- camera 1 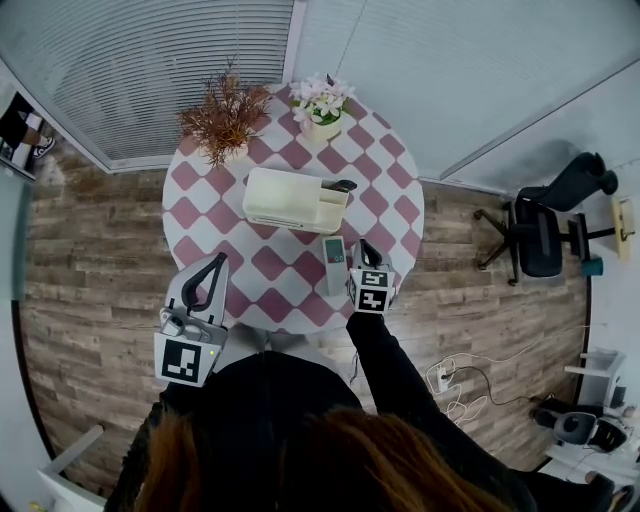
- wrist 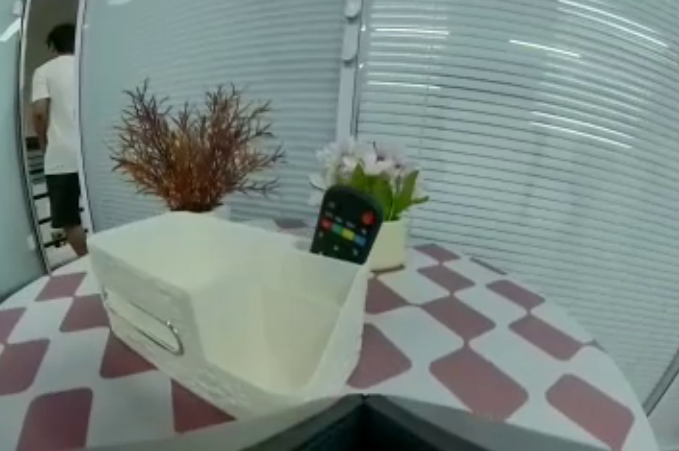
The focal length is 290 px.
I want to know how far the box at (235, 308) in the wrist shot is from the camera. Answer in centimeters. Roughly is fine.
19 cm
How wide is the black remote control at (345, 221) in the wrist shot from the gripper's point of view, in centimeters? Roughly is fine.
5 cm
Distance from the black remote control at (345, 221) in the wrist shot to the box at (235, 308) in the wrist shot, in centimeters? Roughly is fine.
10 cm
